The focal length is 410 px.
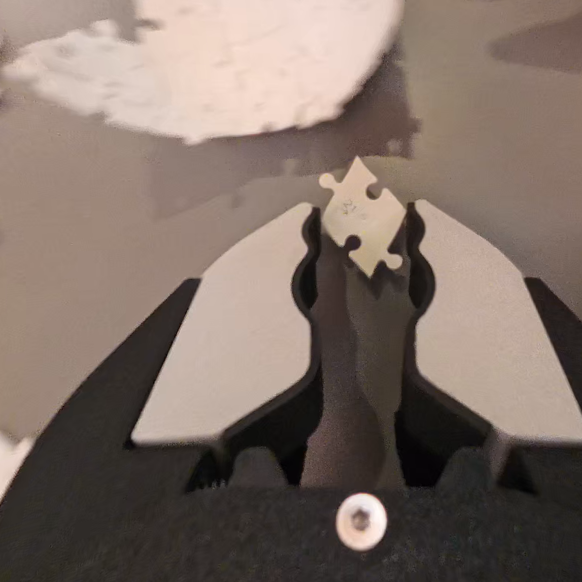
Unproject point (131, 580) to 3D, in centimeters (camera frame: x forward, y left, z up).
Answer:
(5.3, 1.6, -3.0)

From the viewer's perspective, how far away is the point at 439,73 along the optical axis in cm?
14.3

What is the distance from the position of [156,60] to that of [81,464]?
0.14 m

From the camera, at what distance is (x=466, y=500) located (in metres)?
0.05

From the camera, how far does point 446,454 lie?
0.239 feet

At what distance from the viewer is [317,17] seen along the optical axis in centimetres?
14.1

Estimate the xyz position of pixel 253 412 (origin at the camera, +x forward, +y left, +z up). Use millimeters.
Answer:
(71, 4, -18)

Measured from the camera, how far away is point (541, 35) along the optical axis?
0.13 metres

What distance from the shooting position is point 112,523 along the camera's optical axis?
6.2 cm

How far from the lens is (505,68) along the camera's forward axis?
13.5cm

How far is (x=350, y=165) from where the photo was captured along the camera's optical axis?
5.97 inches

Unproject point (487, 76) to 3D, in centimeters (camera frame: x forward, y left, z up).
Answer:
(13.7, -7.7, 8.4)

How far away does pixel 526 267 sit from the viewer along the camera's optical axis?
5.24 inches
